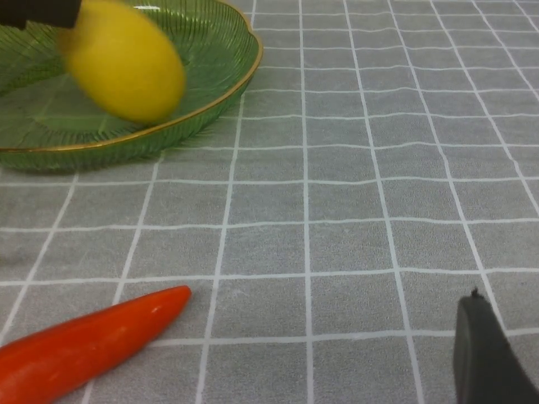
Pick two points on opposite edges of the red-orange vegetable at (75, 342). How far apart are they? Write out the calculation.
Real size ≈ 2.6 cm
Opposite edges: (67, 321), (89, 379)
Size in pixels = √((89 − 67)² + (379 − 321)²) = 62 px
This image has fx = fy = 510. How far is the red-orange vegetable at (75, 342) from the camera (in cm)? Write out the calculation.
Depth = focal length × real size ÷ size in pixels = 510 × 2.6 ÷ 62 = 21.4 cm
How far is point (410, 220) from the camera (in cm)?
30.4
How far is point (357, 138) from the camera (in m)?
0.363
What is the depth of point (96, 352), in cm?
21.4
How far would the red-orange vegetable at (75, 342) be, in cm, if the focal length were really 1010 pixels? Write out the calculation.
Depth = focal length × real size ÷ size in pixels = 1010 × 2.6 ÷ 62 = 42.4 cm
